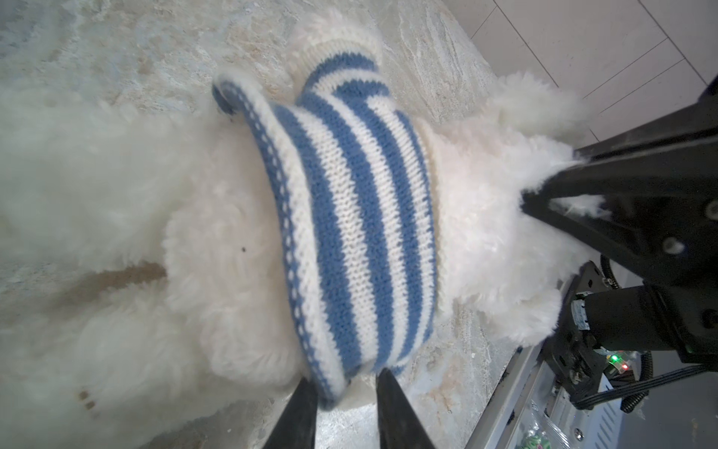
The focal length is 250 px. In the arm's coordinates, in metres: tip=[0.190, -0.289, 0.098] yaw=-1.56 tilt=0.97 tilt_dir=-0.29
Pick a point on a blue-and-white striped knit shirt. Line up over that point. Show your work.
Blue-and-white striped knit shirt: pixel (340, 147)
Spot straight below the gripper: (290, 377)
Error right in the picture ~ -0.021 m (measured parallel to the ground, though from here the point appears right of the landing spot)
Error up in the picture ~ 0.059 m
Picture right, in the arm's axes = (cos(yaw), sin(yaw)) = (cos(-1.56), sin(-1.56)) = (0.011, -1.000)
Picture up, in the arm's axes = (-sin(yaw), cos(yaw)) = (1.000, 0.011)
Move = error right * picture right + error up * picture up = -0.021 * (0.011, -1.000) + 0.059 * (1.000, 0.011) = (0.059, 0.022) m
Target = tip + move = (0.190, -0.289) + (0.059, 0.022) = (0.249, -0.267) m
Length of the move = sqrt(0.059**2 + 0.022**2) = 0.063 m
Lined up before moving (within 0.02 m)? 0.063 >= 0.02, so no
